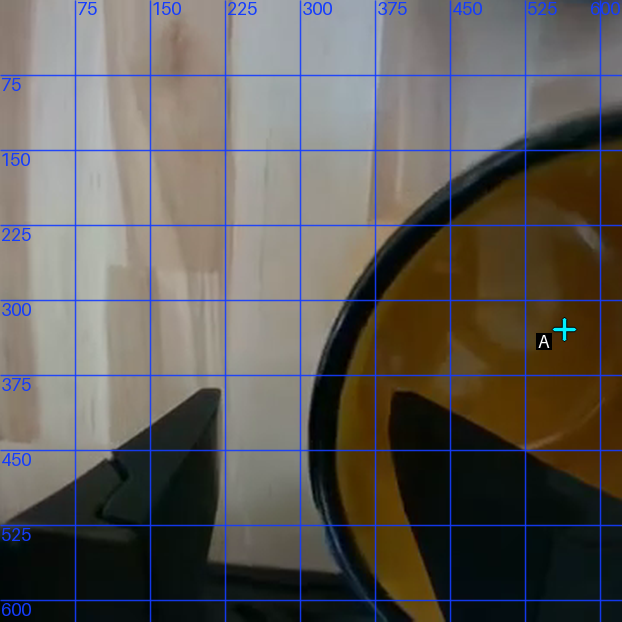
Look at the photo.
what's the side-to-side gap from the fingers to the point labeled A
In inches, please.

The side-to-side move that centers the gripper on the point labeled A is 3.5 in to the right.

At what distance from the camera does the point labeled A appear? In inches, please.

In camera coordinates, the point labeled A has a depth of 7.1 in.

